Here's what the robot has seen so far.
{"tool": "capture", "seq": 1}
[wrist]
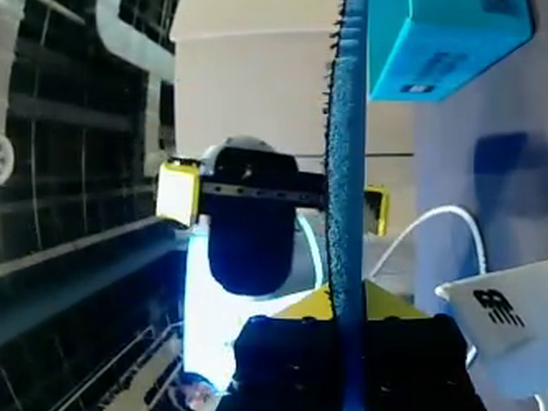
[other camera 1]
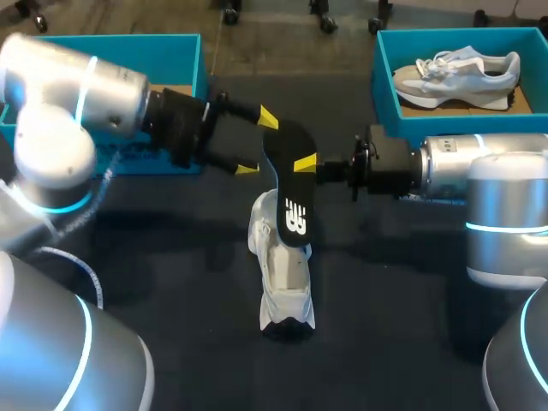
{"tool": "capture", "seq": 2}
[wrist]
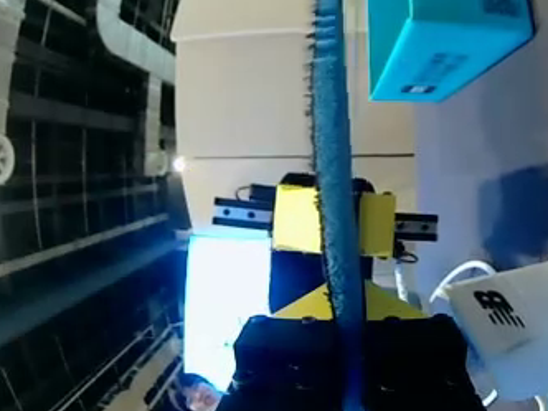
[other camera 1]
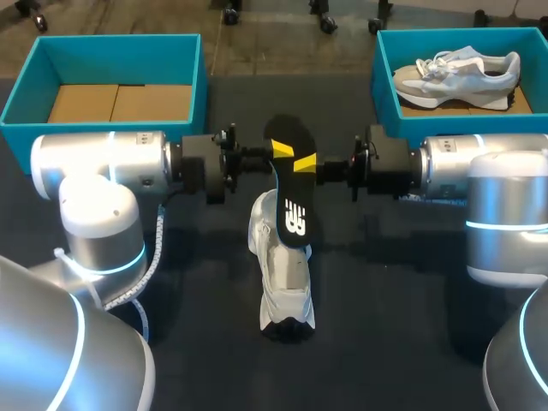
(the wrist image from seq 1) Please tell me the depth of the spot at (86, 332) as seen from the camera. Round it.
5.2m from the camera.
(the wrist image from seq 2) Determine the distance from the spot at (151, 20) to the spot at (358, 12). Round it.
Just about 5.7m.
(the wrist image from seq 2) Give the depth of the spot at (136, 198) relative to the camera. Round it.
6.5m.
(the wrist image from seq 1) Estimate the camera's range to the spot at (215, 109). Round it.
Around 1.9m.
